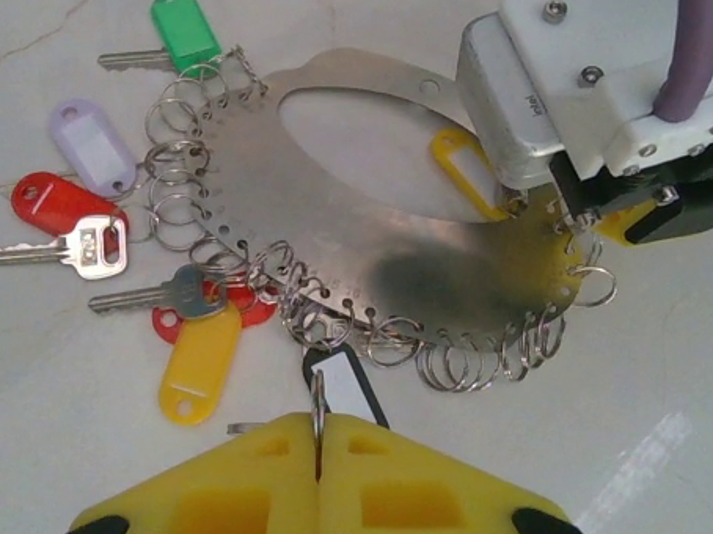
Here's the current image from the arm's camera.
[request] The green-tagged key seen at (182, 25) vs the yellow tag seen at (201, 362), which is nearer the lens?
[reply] the yellow tag
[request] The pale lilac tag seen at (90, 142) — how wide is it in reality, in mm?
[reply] roughly 23mm
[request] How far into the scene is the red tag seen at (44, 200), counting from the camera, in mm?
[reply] roughly 242mm
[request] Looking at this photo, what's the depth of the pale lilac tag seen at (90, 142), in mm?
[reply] roughly 258mm
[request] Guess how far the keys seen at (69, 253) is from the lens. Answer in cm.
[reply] roughly 24.1cm
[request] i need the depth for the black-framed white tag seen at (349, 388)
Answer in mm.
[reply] roughly 237mm
